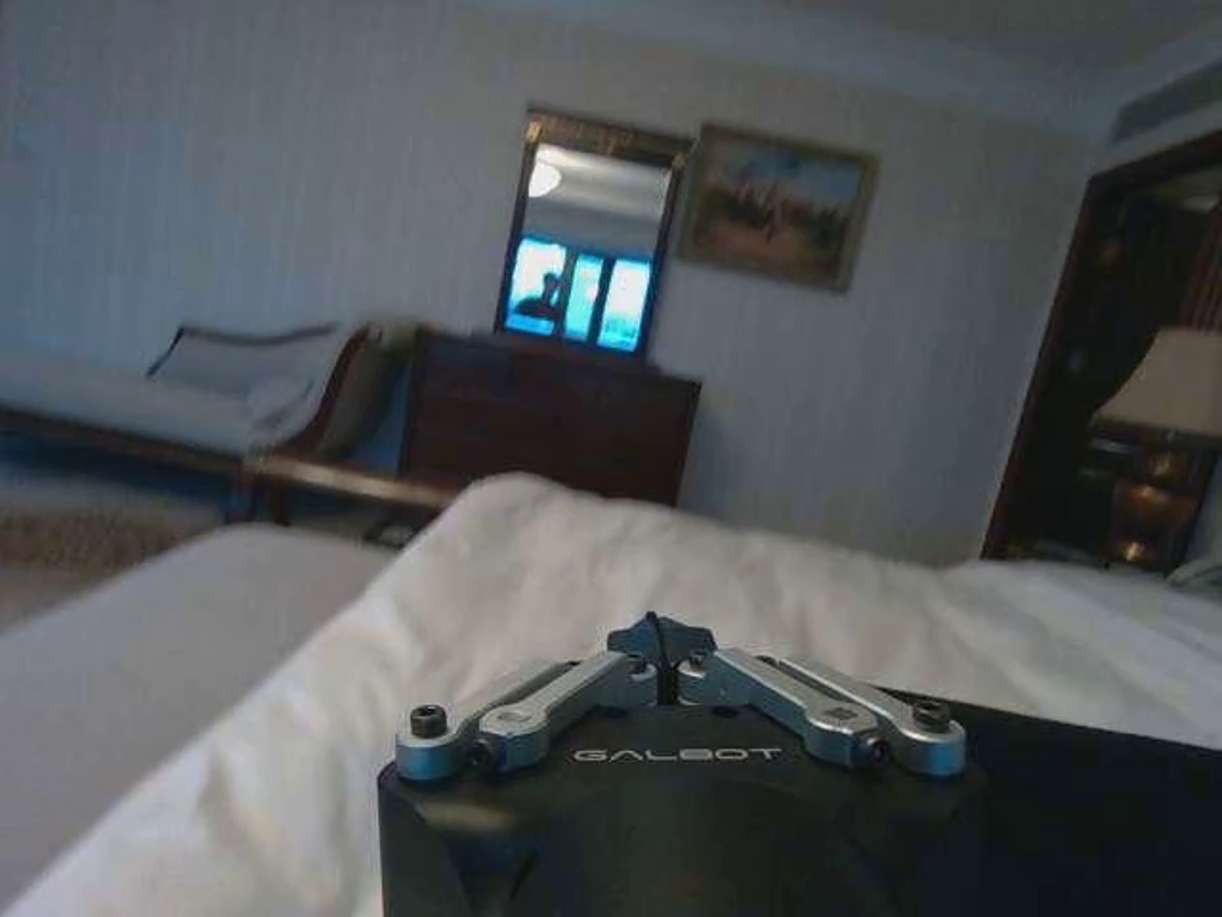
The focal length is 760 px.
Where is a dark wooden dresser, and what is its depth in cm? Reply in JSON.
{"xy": [499, 402], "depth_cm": 301.0}
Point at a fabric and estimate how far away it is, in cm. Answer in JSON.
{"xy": [256, 822], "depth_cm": 43.1}
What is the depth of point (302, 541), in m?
1.47
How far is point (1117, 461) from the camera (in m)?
3.25
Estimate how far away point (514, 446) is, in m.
3.04
